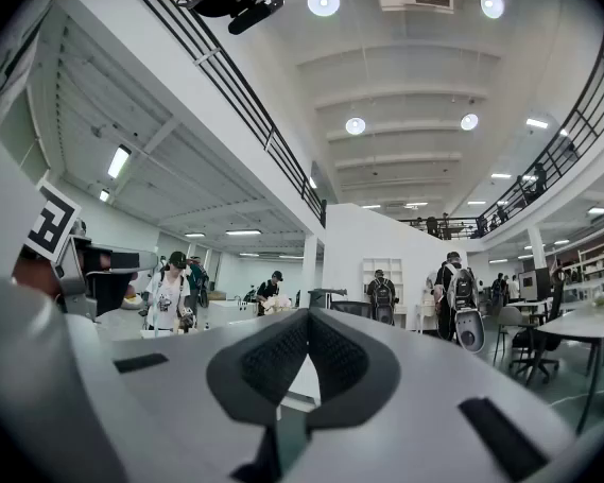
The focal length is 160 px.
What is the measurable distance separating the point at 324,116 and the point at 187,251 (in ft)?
27.15

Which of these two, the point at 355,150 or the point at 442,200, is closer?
the point at 355,150

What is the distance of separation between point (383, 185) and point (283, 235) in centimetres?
618.3

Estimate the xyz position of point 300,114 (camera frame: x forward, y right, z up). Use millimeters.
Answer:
(3545, -57, 3388)

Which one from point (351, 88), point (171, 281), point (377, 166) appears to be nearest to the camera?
point (171, 281)

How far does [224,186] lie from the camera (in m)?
2.79

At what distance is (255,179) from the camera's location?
2.08 meters

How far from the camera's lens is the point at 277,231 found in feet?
16.84

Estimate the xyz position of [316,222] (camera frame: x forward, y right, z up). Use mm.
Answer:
(4269, 400, 513)

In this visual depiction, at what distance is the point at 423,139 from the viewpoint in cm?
470.5

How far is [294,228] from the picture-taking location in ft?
15.38

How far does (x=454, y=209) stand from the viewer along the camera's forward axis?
6657 mm

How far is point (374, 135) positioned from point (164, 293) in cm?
732.1

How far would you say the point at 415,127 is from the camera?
420.6 cm

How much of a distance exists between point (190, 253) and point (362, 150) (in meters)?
9.00

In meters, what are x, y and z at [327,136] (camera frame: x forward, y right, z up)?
(5.486, 0.977, 4.112)

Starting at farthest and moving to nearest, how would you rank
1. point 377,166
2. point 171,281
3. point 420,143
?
point 377,166 → point 420,143 → point 171,281

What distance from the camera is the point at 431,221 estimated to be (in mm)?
5466

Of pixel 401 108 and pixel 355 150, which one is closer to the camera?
pixel 401 108

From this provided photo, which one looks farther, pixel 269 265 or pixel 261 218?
pixel 269 265

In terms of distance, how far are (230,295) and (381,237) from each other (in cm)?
733.3

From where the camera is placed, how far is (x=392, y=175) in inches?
269.06

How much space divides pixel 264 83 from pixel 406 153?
6.21 m
